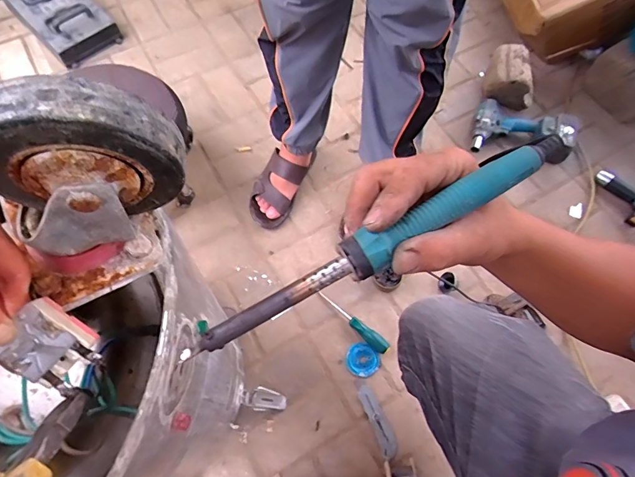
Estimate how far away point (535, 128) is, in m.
1.002
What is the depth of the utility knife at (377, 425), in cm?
78.0
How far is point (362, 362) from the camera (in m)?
0.822
